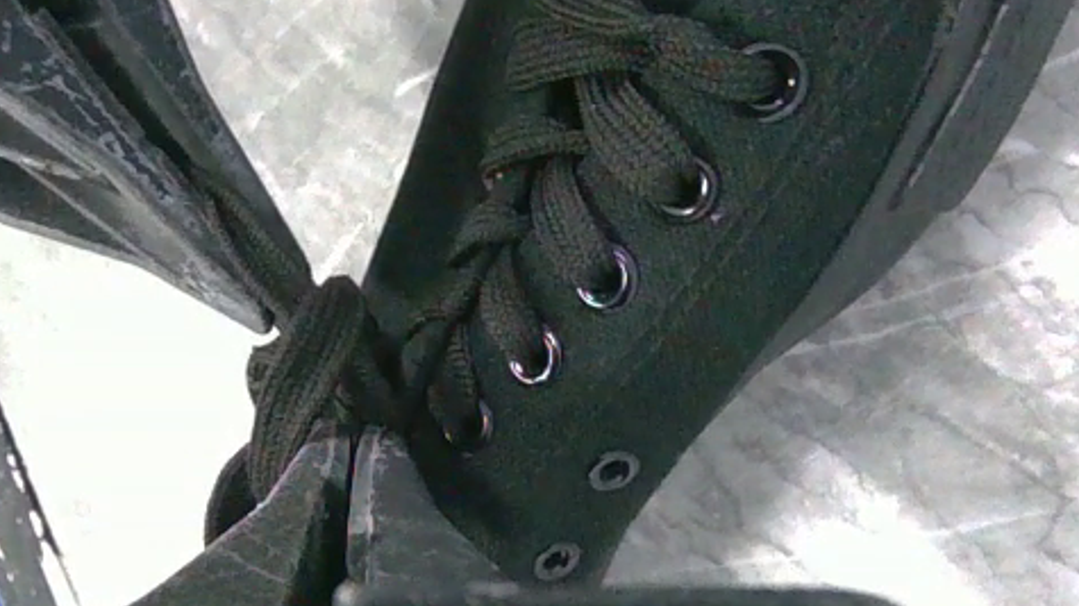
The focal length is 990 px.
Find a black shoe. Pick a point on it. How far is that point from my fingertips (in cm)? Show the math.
Where the fingertips would meet: pixel (363, 450), depth ≈ 14.9 cm
Black shoe: pixel (748, 53), depth ≈ 12.3 cm
Forward = object depth - fingertip depth = 12.3 - 14.9 = -2.6 cm
Right of the fingertips ≈ 4.9 cm
Down from the fingertips ≈ -5.3 cm
Straight-line distance = sqrt(forward^2 + right^2 + down^2) = sqrt((-2.6)^2 + 4.9^2 + (-5.3)^2) = 7.7 cm
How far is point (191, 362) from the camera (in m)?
0.306
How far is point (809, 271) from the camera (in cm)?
13.4
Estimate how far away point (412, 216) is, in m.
0.178
